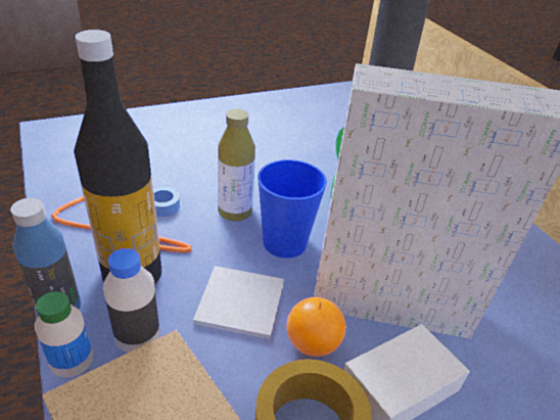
Can you tell me whether the bottle at (42, 252) or the cup at (287, 213) is closer to the camera? Tell me briefly.

Looks like the bottle.

Compare the depth of the spot at pixel (345, 197) and the spot at pixel (476, 108); which is closer to the camera? Answer in a sentence.

Pretty sure it's the spot at pixel (476, 108).

How far does the camera sit from the spot at pixel (370, 160)? A rough figure will do. Tell me briefly.

Maybe 48 centimeters.

When you look at this photo, can you tell me which of the two, the spot at pixel (205, 156) or the spot at pixel (417, 233), is positioned farther away from the camera that took it? Answer in a sentence.

The farther one is the spot at pixel (205, 156).

how far is the cup at (287, 213) from the bottle at (42, 252) in real life
A rough figure will do. Tell me briefly.

approx 28 centimeters

What's the camera's distance to the spot at pixel (92, 416)? A rough figure will do. Tell me briefly.

About 45 centimeters.

